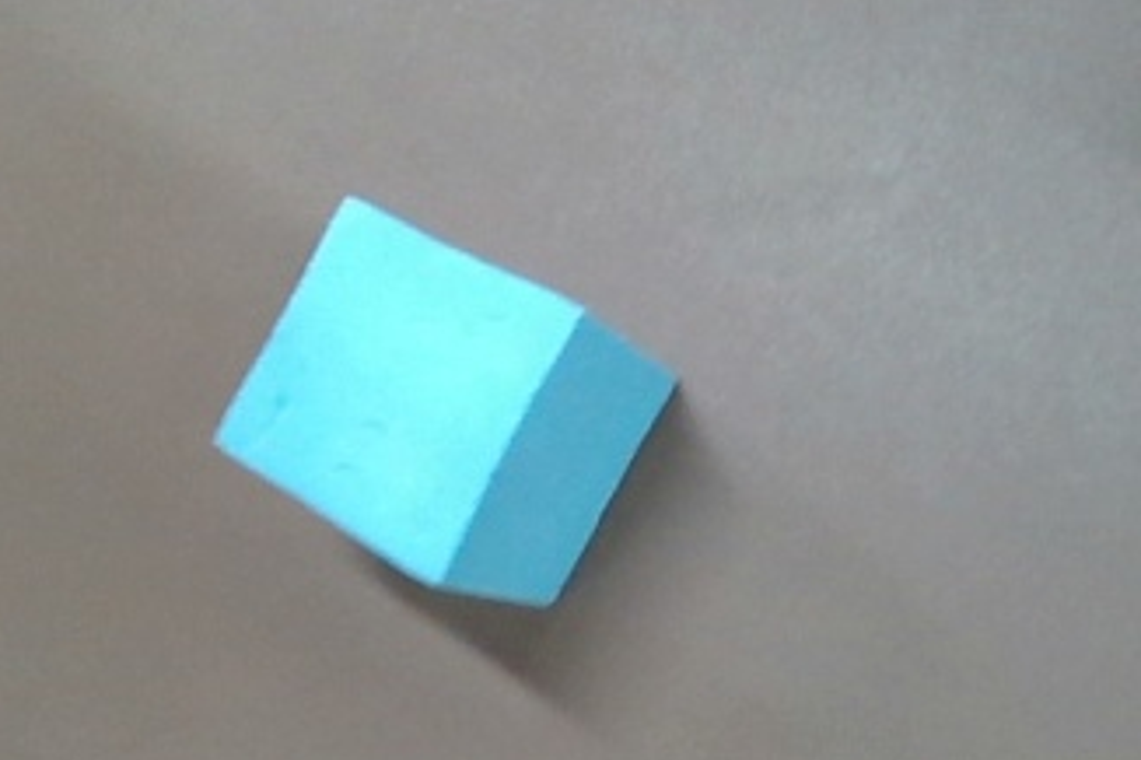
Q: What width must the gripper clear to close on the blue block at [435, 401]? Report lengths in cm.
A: 8.2
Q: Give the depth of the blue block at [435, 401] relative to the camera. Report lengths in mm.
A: 265
